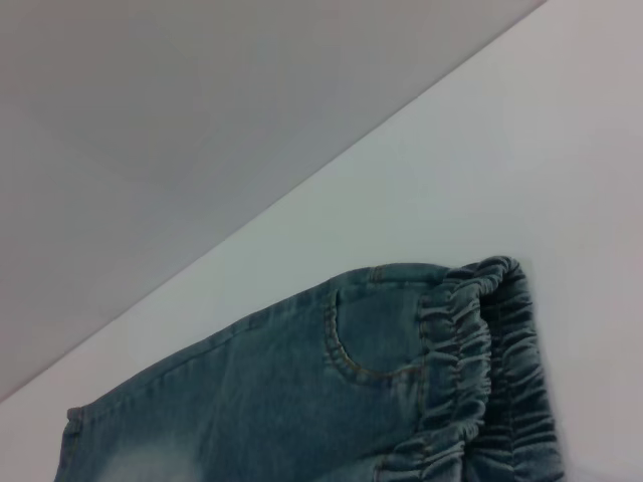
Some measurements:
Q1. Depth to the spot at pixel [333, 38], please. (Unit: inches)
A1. Around 15.7 inches

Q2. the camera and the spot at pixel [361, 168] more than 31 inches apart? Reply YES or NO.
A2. NO

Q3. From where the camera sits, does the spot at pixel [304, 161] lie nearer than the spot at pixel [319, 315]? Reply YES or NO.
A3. NO

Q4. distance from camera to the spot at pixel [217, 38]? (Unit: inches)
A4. Around 15.4 inches

